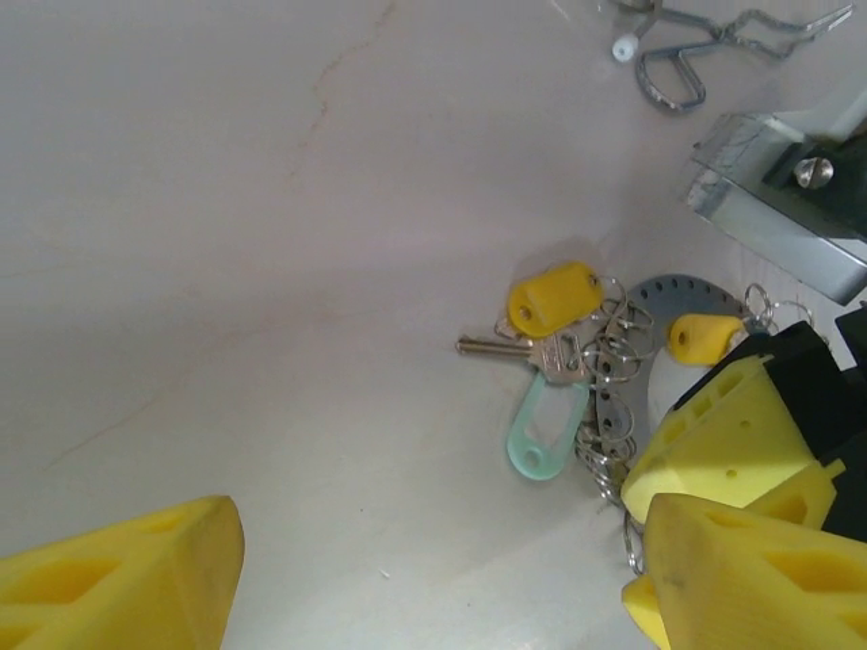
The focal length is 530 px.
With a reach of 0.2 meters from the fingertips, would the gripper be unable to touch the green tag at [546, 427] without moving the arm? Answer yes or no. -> no
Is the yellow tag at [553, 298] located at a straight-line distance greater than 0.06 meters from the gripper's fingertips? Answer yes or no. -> yes
